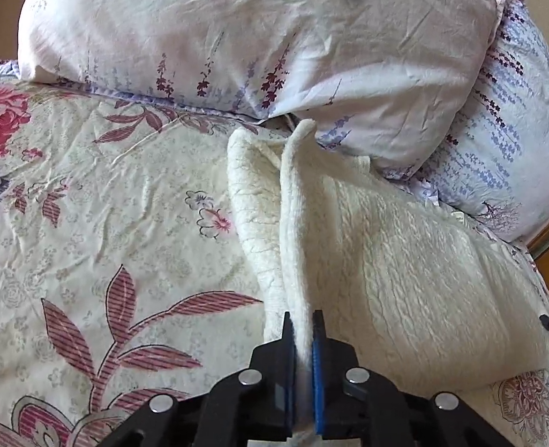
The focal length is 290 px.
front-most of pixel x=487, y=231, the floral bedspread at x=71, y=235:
The floral bedspread at x=71, y=235
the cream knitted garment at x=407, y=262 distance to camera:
185 mm
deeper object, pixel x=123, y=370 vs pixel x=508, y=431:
Pixel x=508, y=431
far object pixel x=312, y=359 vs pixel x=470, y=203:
Pixel x=470, y=203
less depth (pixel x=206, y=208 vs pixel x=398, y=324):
Pixel x=398, y=324
